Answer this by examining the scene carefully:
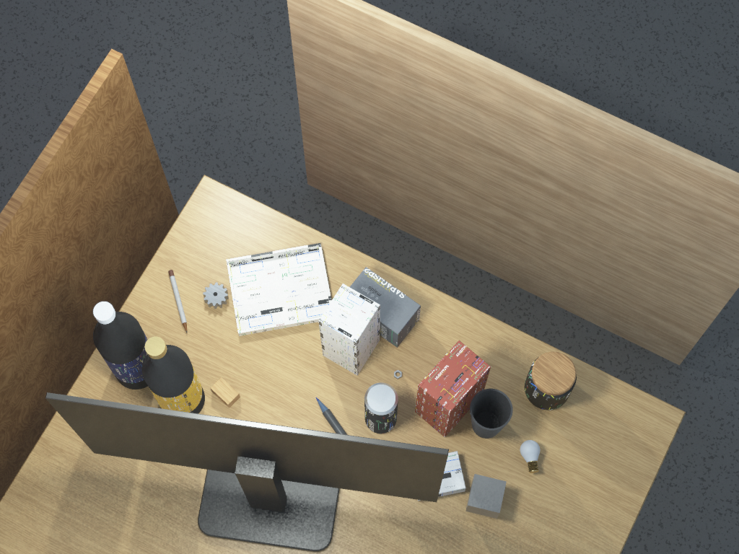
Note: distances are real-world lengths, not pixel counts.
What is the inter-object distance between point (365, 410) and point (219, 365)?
28.3 cm

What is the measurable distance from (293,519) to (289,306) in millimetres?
367

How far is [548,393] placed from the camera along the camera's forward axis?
7.072 ft

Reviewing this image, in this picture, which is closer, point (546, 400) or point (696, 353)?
point (546, 400)

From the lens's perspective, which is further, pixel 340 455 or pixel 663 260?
pixel 663 260

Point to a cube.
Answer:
[486,496]

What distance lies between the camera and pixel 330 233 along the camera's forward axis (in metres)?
3.124

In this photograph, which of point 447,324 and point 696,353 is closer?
point 447,324

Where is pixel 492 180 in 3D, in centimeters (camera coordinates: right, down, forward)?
(24.3, -19.0, 264.6)

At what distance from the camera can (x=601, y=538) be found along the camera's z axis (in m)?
2.170

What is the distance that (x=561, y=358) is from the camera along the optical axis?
2169mm

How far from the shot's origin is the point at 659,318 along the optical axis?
9.300 ft

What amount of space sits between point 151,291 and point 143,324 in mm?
61

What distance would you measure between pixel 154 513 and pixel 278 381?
0.297 meters

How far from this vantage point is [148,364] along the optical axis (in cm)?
204.2

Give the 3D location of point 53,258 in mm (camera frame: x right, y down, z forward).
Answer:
(-525, -31, 2232)

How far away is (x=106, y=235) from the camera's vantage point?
2406 mm

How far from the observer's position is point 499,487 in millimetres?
2146
